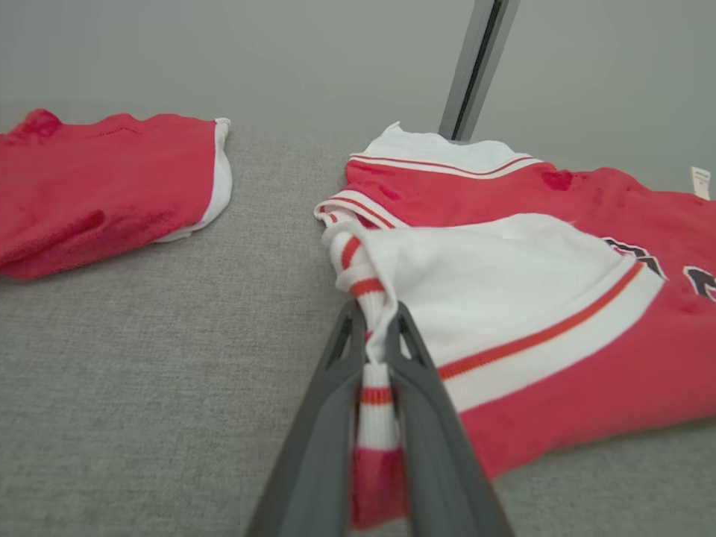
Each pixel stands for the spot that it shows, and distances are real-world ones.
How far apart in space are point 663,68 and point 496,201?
0.63 metres

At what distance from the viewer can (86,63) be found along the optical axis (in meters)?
0.60

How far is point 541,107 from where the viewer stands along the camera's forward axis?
650 millimetres

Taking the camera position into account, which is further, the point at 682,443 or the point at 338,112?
the point at 338,112

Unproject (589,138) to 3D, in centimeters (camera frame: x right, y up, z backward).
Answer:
(45.0, 25.4, -68.6)

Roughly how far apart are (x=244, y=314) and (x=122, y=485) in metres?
0.07

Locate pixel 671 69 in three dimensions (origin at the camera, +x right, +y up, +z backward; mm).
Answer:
(549, 351, -597)

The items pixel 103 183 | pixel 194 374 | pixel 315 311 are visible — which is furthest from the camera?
pixel 103 183

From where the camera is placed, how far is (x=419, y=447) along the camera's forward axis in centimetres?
6.2

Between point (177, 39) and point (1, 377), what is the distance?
2.007 feet

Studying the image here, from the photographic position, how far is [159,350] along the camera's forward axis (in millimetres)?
147

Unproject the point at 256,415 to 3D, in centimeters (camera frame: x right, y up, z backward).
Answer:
(-3.6, -5.4, -13.3)

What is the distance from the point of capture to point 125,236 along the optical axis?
0.17 metres

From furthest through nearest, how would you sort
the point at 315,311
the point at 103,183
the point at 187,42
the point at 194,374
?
the point at 187,42 → the point at 103,183 → the point at 315,311 → the point at 194,374

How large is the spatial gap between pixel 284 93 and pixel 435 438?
673 millimetres

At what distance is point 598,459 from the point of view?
0.14 m

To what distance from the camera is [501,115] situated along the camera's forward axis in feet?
2.17

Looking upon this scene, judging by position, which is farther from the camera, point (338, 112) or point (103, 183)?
point (338, 112)

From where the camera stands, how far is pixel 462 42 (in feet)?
1.92

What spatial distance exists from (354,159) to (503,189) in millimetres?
110

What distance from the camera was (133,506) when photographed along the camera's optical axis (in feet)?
0.36

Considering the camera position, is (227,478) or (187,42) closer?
(227,478)

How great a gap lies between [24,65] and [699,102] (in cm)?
116.4
